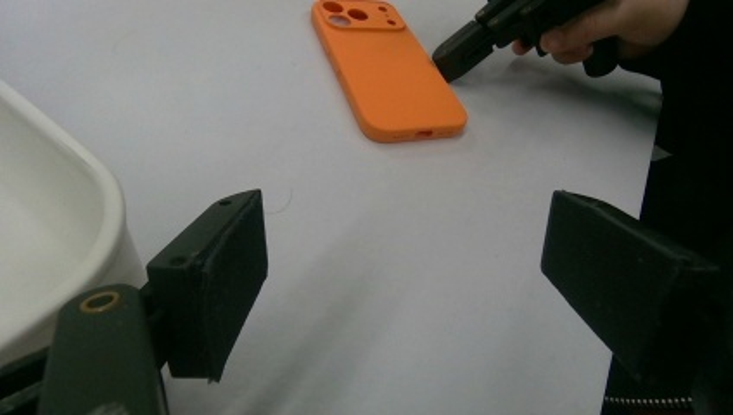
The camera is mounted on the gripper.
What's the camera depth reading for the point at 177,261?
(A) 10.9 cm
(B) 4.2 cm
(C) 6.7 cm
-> (C)
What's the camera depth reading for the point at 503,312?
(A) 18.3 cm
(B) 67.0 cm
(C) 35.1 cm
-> (A)
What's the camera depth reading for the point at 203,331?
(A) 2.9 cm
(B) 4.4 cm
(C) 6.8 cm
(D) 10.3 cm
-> (C)
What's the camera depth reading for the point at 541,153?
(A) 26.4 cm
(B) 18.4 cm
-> (A)
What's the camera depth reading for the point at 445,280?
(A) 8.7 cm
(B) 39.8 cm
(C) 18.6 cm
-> (C)
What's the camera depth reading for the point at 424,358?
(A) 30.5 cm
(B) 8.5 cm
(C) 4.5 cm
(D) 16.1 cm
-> (D)
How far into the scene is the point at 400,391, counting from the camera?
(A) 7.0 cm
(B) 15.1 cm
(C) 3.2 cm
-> (B)
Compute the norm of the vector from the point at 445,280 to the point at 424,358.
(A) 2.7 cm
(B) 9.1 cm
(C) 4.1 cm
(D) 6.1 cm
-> (C)
